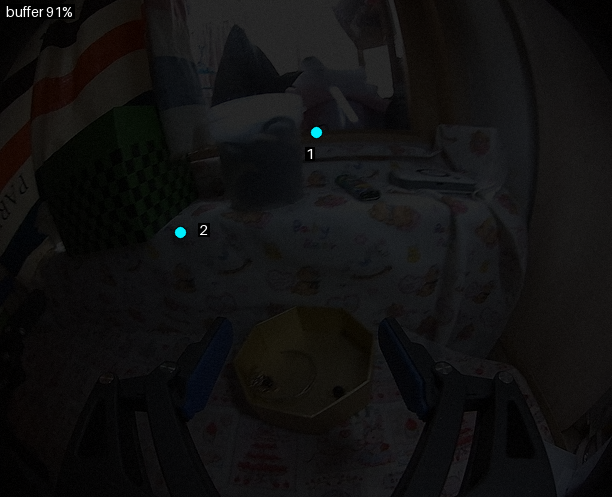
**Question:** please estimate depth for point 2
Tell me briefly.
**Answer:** 20.2 centimetres or so.

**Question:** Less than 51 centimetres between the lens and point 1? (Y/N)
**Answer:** Y

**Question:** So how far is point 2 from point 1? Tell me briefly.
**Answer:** It comes to 23.4 centimetres.

